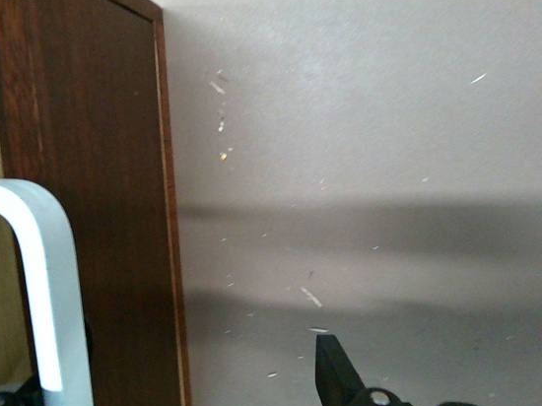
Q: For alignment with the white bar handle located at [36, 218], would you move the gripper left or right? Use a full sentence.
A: To bring the tool in line with the white bar handle located at [36, 218], nudge it left.
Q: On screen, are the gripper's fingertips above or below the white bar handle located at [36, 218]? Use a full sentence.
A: The gripper's fingertips appear below the white bar handle located at [36, 218] in the 2D image.
